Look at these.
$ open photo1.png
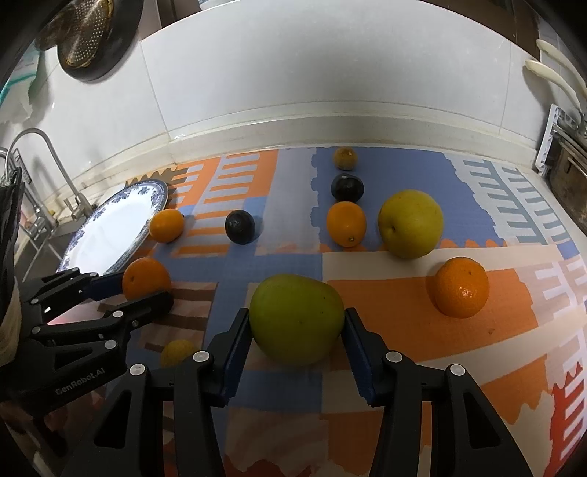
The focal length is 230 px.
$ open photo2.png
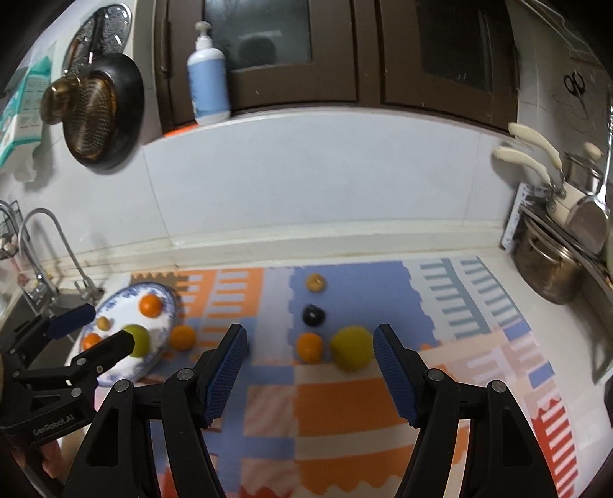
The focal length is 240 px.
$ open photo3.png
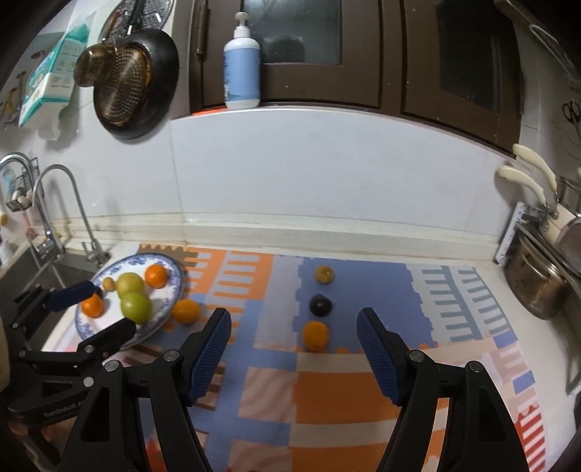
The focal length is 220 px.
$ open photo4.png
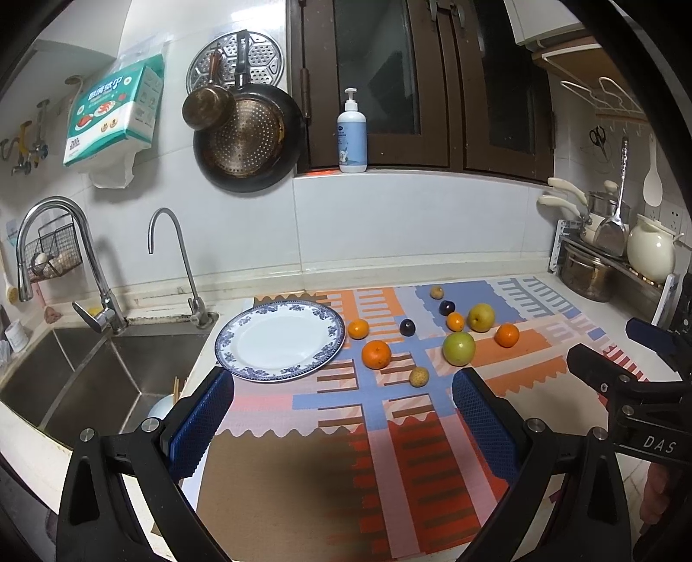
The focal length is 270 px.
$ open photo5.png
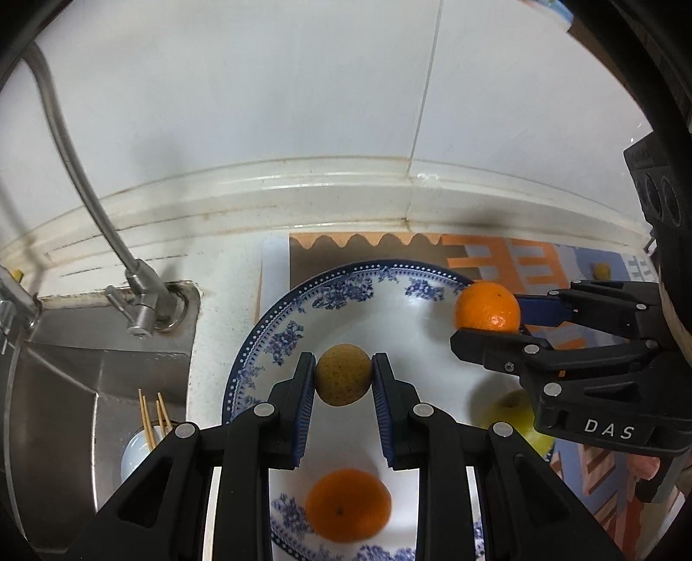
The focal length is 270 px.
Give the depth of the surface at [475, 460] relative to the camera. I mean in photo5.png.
6 cm
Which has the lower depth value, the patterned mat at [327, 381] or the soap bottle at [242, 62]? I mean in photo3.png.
the patterned mat
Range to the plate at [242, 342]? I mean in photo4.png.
42 cm
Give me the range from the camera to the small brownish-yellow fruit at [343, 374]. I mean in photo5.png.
10 cm
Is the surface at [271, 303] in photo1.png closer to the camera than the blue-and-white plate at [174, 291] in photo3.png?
yes
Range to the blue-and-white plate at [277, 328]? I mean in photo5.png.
16 cm
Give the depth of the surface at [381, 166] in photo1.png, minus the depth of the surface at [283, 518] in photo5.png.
14 cm
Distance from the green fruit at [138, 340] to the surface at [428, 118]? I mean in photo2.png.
54 cm
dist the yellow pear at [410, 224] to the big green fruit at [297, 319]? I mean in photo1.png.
9 cm
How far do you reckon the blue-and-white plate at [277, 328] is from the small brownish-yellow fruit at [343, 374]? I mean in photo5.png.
7 cm
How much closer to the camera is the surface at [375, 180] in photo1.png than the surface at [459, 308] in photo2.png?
7 cm
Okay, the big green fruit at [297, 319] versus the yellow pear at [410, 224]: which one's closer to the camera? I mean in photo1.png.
the big green fruit
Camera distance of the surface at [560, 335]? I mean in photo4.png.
37 cm
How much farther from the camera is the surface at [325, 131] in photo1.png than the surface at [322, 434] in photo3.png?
13 cm
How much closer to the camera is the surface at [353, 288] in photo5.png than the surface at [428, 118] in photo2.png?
12 cm
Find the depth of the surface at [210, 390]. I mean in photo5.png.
15 cm
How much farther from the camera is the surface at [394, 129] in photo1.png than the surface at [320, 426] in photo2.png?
8 cm
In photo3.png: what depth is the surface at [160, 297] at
29 cm
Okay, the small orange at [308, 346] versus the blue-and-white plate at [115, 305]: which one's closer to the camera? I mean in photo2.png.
the small orange
